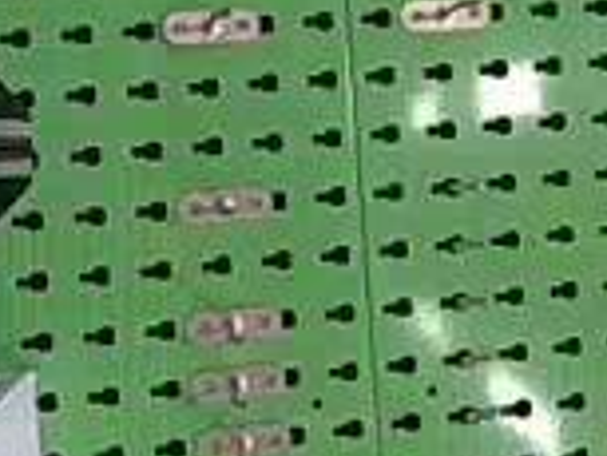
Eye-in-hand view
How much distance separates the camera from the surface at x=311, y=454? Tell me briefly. About 29.3 inches from the camera.
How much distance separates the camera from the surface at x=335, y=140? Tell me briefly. About 29.1 inches from the camera.
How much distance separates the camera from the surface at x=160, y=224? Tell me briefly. About 28.3 inches from the camera.
